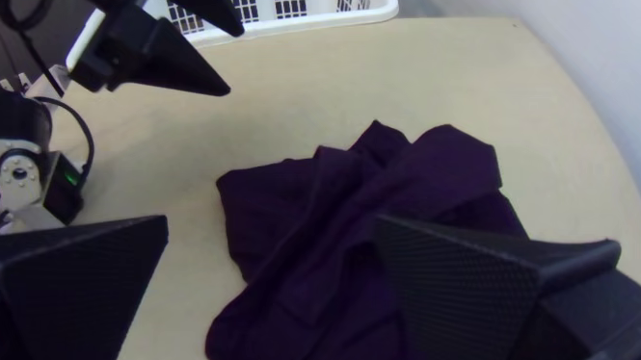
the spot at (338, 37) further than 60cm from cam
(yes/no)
no
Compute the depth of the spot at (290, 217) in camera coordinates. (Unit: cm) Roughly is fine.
25cm
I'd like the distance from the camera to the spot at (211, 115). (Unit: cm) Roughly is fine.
34cm
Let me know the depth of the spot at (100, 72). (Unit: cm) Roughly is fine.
13cm
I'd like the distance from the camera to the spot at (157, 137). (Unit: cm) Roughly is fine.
33cm
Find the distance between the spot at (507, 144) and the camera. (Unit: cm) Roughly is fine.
32cm
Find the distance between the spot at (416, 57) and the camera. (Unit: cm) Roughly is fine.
39cm
